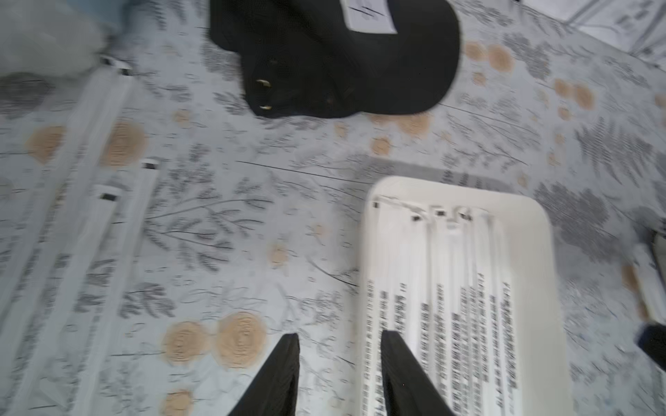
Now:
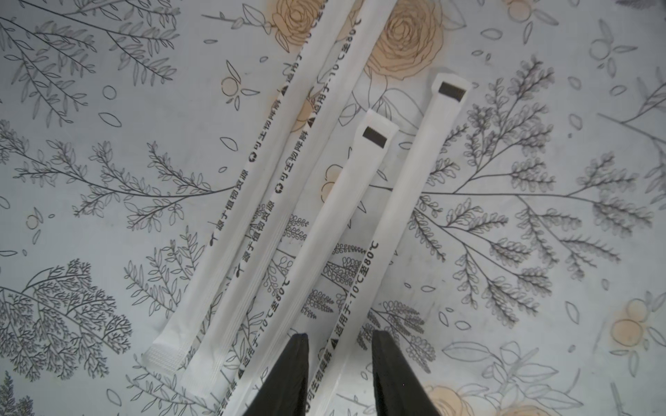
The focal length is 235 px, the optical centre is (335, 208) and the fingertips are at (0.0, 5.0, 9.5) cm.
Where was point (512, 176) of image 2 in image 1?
[198, 198]
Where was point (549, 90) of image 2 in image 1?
[208, 155]
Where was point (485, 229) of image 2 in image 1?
[190, 227]
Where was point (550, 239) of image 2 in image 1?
[227, 223]
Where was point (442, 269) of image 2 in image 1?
[168, 255]
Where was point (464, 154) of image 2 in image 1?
[169, 193]
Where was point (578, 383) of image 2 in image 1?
[260, 290]
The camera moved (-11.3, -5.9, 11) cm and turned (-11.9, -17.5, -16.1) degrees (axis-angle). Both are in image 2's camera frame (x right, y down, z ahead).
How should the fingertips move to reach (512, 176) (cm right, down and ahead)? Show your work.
In image 1: (198, 198)
Lens distortion: small
Without the rotation = (198, 198) rotated by (11.9, 17.5, 16.1) degrees = (291, 126)
Disparity in x = 291 − 512 = -221 px
Pixels from centre = 291 − 335 = -44 px
Depth = (focal length × move right − pixels from centre × move ahead) ÷ disparity = (235 × (-11.3) − (-44) × 11) ÷ (-221) = (-2655.5 − (-484)) ÷ (-221) = -2171.5 ÷ (-221) = 9.8 cm
Right of the camera = (x − centre x) × depth ÷ focal length = (512 − 335) × 9.8 ÷ 235 = 7.4 cm
Down from the camera = (y − centre y) × depth ÷ focal length = (176 − 208) × 9.8 ÷ 235 = -1.3 cm
From the fingertips = (right, down, depth) − fingertips = (7.4, -1.3, 9.8) − (0.0, 5.0, 9.5) = (7.4, -6.3, 0.3) cm
Between the fingers? no
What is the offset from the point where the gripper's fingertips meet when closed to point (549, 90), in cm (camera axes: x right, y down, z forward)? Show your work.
In image 1: (208, 155)
Lens distortion: small
Without the rotation = (208, 155) rotated by (11.9, 17.5, 16.1) degrees = (308, 85)
Disparity in x = 308 − 549 = -241 px
Pixels from centre = 308 − 335 = -27 px
Depth = (focal length × move right − pixels from centre × move ahead) ÷ disparity = (235 × (-11.3) − (-27) × 11) ÷ (-241) = (-2655.5 − (-297)) ÷ (-241) = -2358.5 ÷ (-241) = 9.8 cm
Right of the camera ≈ 8.9 cm
Down from the camera ≈ -4.6 cm
From the fingertips = (right, down, depth) − fingertips = (8.9, -4.6, 9.8) − (0.0, 5.0, 9.5) = (8.9, -9.6, 0.3) cm
Between the fingers? no
